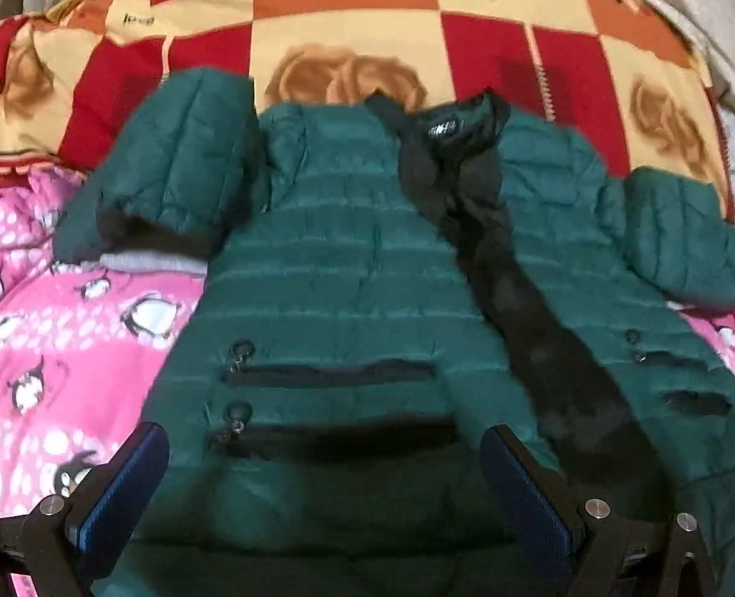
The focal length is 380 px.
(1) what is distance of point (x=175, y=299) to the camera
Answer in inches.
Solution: 10.7 in
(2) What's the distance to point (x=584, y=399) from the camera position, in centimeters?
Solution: 17.5 cm
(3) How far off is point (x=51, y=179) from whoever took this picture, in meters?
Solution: 0.329 m
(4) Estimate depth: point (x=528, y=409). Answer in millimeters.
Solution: 162 mm
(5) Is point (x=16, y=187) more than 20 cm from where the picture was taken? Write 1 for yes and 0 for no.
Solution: 1
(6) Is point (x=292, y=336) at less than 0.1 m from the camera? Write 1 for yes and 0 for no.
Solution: 0
